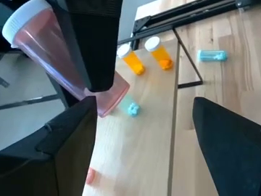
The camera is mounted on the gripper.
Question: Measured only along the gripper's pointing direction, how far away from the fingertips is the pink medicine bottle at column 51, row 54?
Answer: roughly 1.2 cm

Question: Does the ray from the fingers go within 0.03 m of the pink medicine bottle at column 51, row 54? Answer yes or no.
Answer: no

